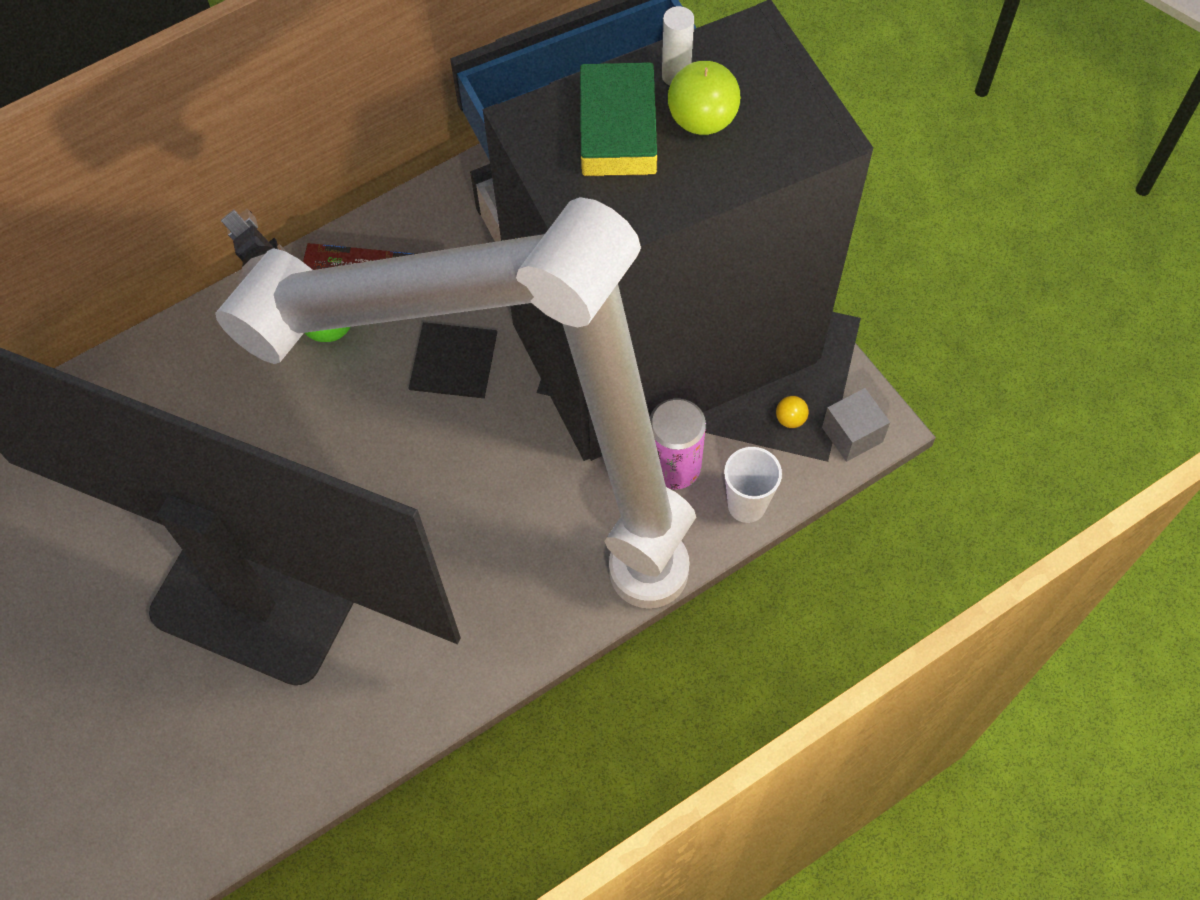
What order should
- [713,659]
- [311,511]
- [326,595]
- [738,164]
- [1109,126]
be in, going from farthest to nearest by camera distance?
[1109,126], [713,659], [326,595], [738,164], [311,511]

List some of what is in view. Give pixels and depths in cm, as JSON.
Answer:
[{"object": "monitor", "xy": [229, 523], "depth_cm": 145.7}, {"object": "can", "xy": [679, 441], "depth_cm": 164.0}]

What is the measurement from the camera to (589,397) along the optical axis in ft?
4.301

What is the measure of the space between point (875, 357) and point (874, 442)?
3.079ft

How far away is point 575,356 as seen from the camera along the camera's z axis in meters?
1.259

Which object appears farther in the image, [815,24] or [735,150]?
[815,24]

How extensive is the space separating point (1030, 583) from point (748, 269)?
463 millimetres

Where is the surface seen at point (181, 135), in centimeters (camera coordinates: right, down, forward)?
(-50.6, -38.1, 172.8)

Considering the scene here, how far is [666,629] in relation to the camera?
2438 mm

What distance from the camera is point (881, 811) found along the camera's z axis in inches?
88.68

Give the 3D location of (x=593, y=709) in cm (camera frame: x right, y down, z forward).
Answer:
(-1.1, 43.3, 238.0)

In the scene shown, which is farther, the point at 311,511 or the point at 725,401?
the point at 725,401

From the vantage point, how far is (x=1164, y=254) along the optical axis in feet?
9.010

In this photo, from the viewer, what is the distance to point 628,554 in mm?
1567

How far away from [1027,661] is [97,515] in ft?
3.742

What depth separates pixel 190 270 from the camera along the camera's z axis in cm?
193.4

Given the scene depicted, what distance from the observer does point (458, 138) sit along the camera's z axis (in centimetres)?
204.4

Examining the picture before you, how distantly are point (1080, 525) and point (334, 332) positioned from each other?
140.1 centimetres
